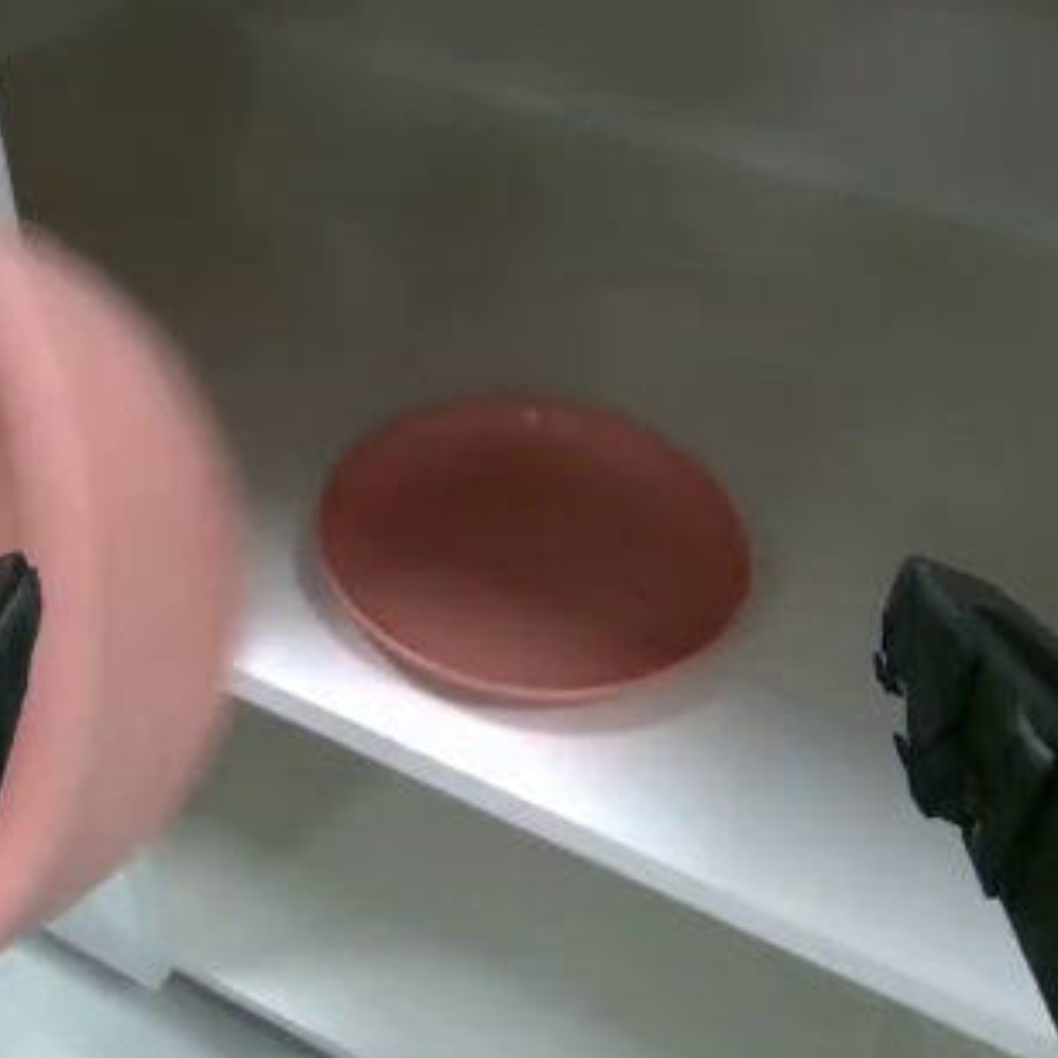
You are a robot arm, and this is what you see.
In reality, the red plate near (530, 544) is 161 mm wide.
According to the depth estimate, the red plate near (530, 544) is 416 mm from the camera.
